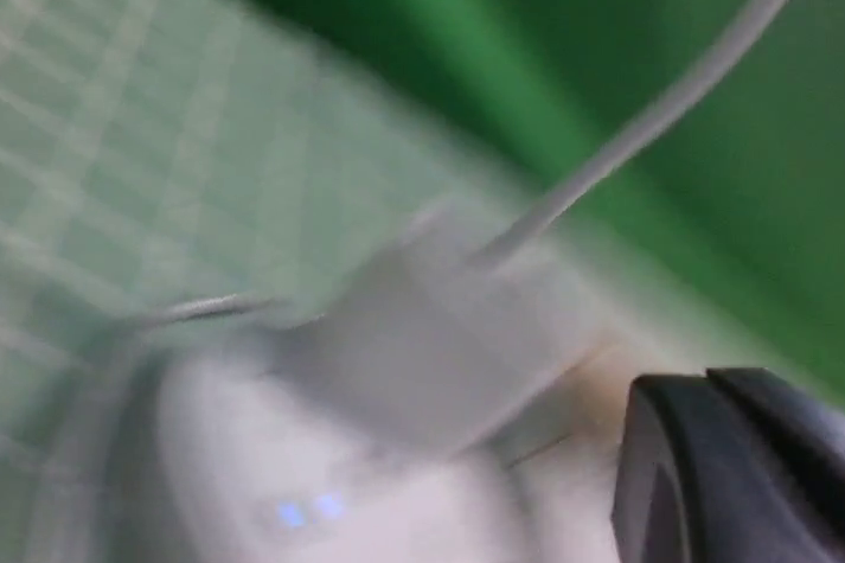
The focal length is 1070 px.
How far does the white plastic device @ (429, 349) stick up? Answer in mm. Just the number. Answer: 89
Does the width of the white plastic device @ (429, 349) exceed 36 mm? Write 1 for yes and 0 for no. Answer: 1
